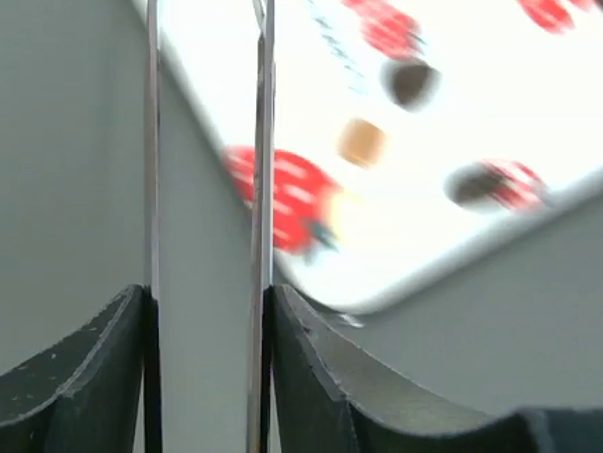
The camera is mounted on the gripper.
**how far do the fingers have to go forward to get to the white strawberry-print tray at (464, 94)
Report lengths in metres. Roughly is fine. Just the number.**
0.20

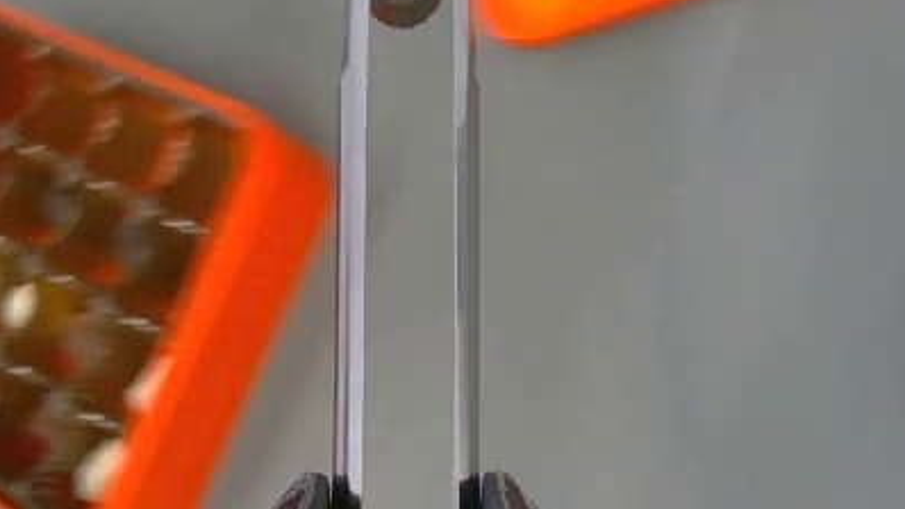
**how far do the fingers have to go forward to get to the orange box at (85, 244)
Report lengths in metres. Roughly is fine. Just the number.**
0.20

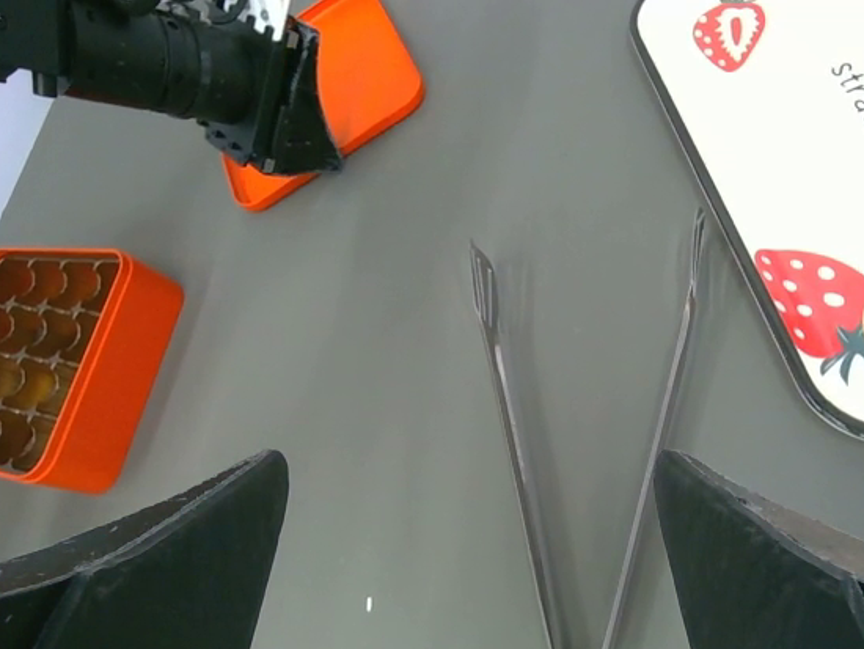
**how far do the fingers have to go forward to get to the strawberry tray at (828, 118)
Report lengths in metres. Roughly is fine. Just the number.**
0.27

